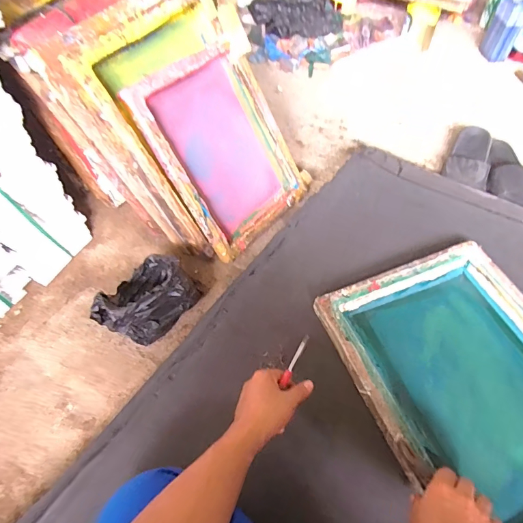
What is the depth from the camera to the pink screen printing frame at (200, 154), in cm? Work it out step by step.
Edges: (170, 64), (269, 223)
Actual size across the line of sight ≈ 40.2 cm
Apparent size = sqrt((269 - 170)^2 + (223 - 64)^2) = 187 px
Focal length ≈ 390 px
Distance from the camera = focal length * actual size / apparent size = 390 * 40.2 / 187 = 83.8 cm
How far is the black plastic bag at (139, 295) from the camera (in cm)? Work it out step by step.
Edges: (100, 324), (179, 260)
Actual size across the line of sight ≈ 20.2 cm
Apparent size = sqrt((179 - 100)^2 + (324 - 260)^2) = 102 px
Distance from the camera = focal length * actual size / apparent size = 390 * 20.2 / 102 = 77.2 cm
